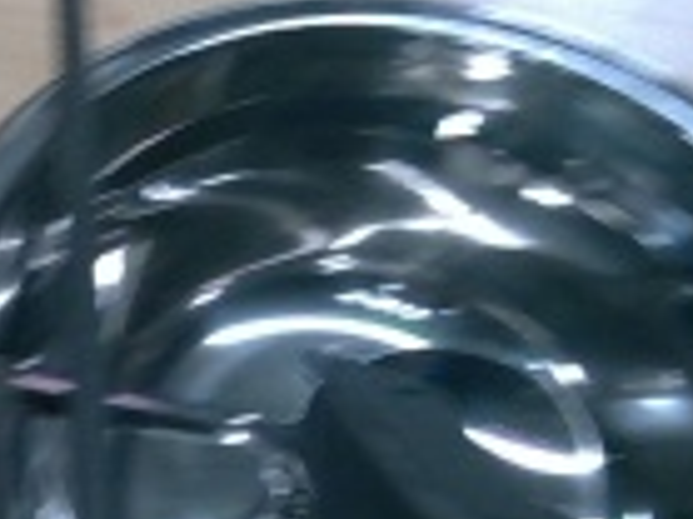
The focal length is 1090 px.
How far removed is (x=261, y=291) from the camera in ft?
0.601

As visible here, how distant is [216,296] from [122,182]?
0.086 ft

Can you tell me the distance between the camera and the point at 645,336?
0.613ft

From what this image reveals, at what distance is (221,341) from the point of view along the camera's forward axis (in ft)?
0.586

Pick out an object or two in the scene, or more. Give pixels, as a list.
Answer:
- thin black rod (67, 17)

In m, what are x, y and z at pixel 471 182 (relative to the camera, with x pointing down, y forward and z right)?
(-0.012, 0.190, 0.019)

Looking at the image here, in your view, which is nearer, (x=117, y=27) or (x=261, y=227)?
(x=261, y=227)

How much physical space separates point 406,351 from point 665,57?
118 mm

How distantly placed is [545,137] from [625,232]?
19 mm

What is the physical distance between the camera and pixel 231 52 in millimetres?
170

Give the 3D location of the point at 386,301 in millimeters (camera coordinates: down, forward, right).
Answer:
(7, 188, 6)

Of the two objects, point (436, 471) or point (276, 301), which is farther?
point (276, 301)

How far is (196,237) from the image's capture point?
17.7cm

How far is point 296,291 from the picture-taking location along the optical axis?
18.5cm

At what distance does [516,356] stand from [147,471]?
0.064m

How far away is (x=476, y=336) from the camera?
0.620 feet

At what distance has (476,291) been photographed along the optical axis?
0.627ft

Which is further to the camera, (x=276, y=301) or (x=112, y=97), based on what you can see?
(x=276, y=301)
